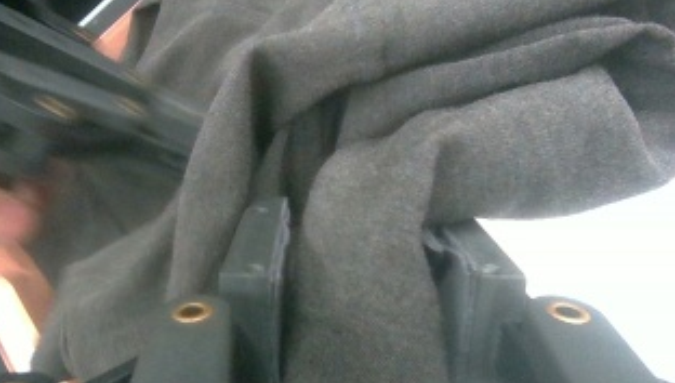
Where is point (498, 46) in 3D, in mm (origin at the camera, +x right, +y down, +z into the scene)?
(32, -29, 95)

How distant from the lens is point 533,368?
0.064m

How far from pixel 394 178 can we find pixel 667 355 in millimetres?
195

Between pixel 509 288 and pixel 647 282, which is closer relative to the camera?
pixel 509 288

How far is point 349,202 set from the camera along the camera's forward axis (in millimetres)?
90

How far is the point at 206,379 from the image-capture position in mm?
56

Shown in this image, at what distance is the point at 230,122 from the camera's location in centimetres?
10.0

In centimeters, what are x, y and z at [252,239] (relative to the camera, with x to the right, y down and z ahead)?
(-1.5, 0.9, 8.3)

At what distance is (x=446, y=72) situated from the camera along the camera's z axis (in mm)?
94

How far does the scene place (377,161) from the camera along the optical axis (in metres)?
0.093

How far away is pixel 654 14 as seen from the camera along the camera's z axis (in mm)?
95

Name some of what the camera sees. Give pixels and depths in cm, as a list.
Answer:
- garment (520, 83): 9.5 cm

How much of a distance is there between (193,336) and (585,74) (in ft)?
0.276

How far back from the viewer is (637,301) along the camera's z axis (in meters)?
0.222

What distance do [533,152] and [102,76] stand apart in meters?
0.129

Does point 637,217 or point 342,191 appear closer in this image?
point 342,191

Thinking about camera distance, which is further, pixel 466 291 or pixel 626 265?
pixel 626 265

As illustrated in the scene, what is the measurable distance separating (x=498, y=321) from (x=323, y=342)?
0.095 feet
